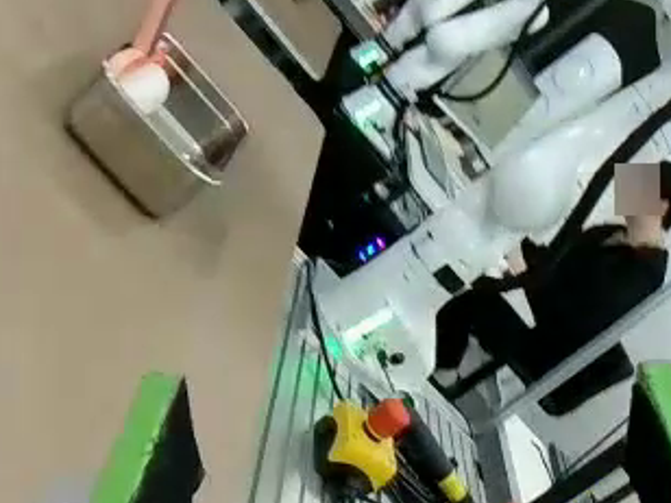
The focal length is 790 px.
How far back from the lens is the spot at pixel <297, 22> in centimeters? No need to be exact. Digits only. 228
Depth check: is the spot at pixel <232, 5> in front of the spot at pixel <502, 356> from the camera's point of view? yes
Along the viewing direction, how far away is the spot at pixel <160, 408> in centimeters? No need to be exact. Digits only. 13
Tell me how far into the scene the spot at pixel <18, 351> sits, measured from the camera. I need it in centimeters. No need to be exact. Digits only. 37
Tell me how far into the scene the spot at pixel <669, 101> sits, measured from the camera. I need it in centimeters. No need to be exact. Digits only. 90
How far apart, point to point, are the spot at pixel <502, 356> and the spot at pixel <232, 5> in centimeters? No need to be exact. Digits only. 140
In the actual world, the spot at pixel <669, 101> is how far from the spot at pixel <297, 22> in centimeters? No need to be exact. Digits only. 157
